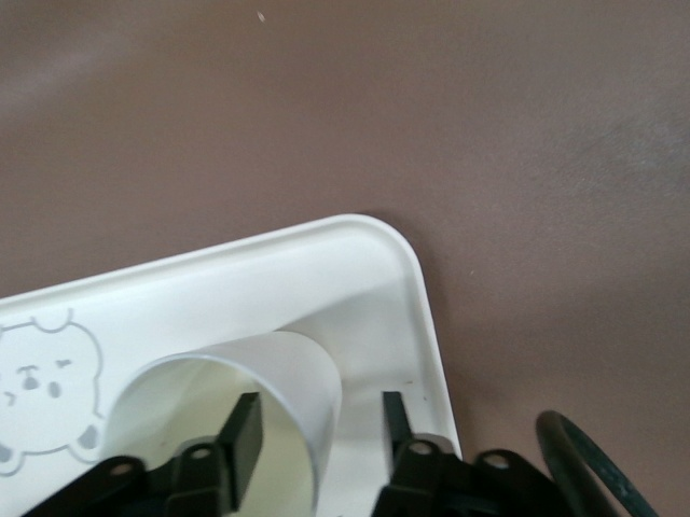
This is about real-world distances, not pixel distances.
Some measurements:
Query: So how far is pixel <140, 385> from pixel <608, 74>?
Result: around 23.1 cm
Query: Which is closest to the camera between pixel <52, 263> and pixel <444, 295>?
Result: pixel <444, 295>
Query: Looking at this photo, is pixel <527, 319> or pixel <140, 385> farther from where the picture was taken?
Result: pixel <527, 319>
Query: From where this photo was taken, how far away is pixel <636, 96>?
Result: around 17.7 cm
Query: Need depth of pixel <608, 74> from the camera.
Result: around 17.9 cm
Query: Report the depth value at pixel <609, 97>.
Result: around 17.9 cm
